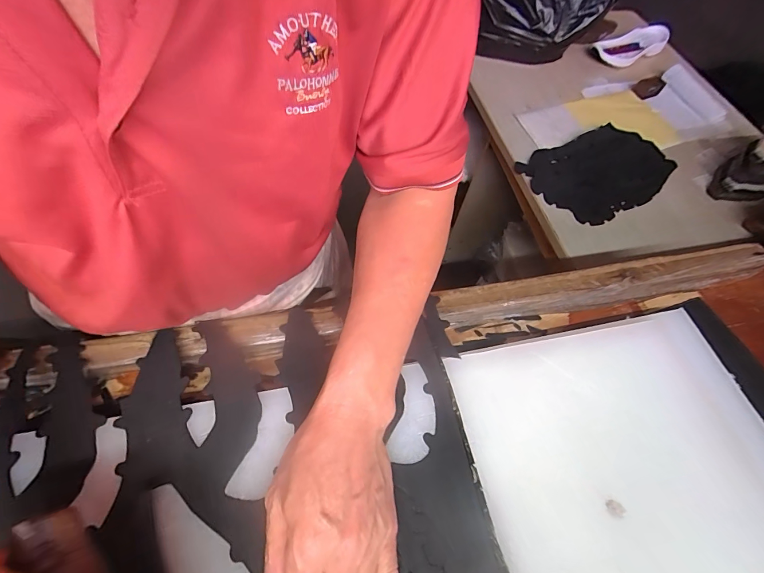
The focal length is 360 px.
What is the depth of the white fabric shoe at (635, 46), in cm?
108.7
